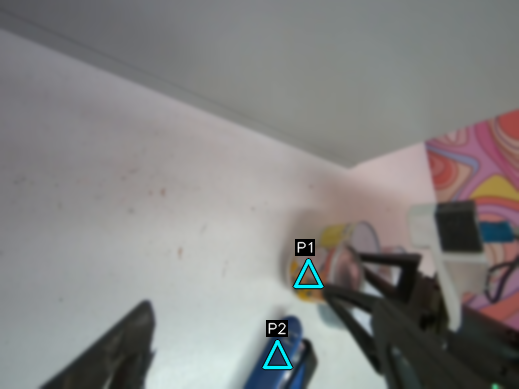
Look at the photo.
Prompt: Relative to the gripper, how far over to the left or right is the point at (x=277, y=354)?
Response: right 1.8 centimetres

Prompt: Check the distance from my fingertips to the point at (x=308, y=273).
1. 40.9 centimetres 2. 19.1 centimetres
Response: 2

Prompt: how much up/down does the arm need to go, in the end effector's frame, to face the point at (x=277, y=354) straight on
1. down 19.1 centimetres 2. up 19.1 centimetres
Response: 1

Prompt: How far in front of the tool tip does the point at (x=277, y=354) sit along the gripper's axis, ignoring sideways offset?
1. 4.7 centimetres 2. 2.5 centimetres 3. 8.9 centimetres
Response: 3

